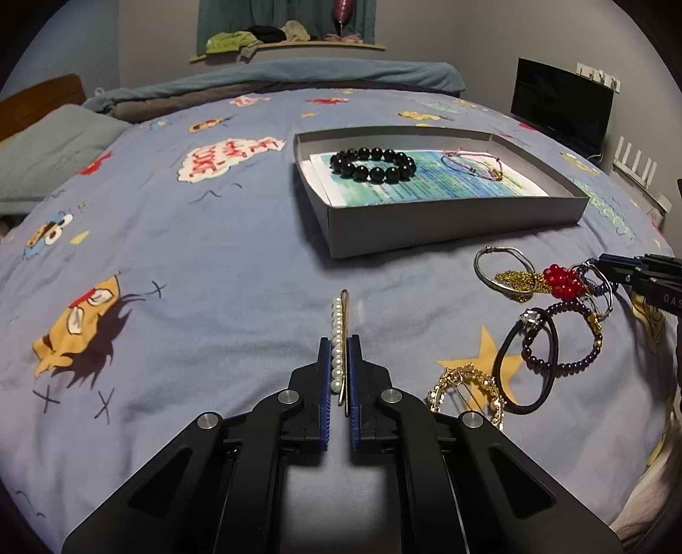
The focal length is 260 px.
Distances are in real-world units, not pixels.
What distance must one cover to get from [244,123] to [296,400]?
0.55 m

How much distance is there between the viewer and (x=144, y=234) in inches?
7.28

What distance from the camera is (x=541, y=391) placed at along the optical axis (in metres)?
0.10

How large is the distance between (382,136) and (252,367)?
0.29 m

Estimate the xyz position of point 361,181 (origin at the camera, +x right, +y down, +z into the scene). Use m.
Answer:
(0.020, -0.095, 0.236)

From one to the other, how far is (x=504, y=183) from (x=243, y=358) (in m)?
0.32

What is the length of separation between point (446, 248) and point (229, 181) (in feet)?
0.72

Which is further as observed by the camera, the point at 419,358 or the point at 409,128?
the point at 409,128

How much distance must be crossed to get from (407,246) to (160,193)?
10.68 inches

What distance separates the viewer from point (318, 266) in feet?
0.53

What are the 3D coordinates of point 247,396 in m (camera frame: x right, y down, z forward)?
(-0.038, 0.047, 0.095)

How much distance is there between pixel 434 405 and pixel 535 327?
3.01 inches

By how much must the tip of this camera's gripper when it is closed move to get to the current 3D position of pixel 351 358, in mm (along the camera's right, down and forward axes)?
(5, -4, -29)

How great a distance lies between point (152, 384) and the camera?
89 mm

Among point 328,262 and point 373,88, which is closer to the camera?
point 328,262

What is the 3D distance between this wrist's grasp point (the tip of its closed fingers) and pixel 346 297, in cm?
2.8

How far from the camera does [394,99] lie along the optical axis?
0.67 metres

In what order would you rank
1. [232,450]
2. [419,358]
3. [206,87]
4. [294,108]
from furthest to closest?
[206,87] > [294,108] > [419,358] > [232,450]

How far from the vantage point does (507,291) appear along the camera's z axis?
14.1 cm

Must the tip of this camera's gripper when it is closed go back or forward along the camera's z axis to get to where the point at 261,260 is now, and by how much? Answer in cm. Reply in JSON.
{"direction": "forward", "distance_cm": 3.3}

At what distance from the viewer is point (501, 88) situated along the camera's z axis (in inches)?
49.10

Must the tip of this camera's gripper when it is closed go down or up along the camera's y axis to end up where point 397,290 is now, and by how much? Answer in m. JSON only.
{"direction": "up", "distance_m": 0.030}

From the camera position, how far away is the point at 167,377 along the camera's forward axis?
9.3 cm

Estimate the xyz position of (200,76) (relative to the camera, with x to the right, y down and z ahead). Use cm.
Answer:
(-58.8, -85.9, 73.1)

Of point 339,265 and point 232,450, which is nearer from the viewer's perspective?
point 232,450

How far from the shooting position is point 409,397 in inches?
3.04

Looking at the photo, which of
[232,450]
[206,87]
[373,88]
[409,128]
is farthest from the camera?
[373,88]
